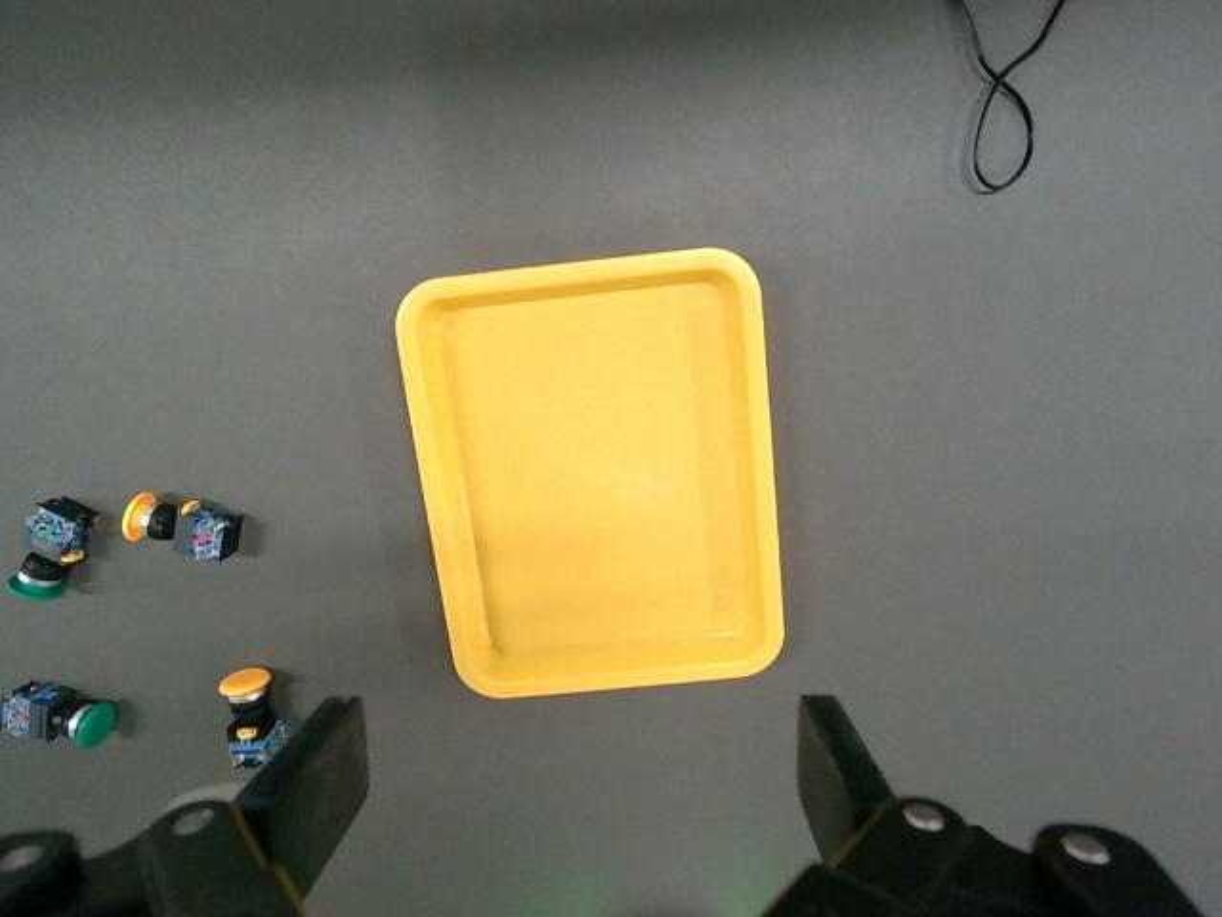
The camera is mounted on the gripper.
the yellow tray width across = 26.4 centimeters
depth reading for the yellow tray = 57.2 centimeters
direct distance the yellow tray at (587, 396)–the yellow button at (243, 682) = 37.6 centimeters
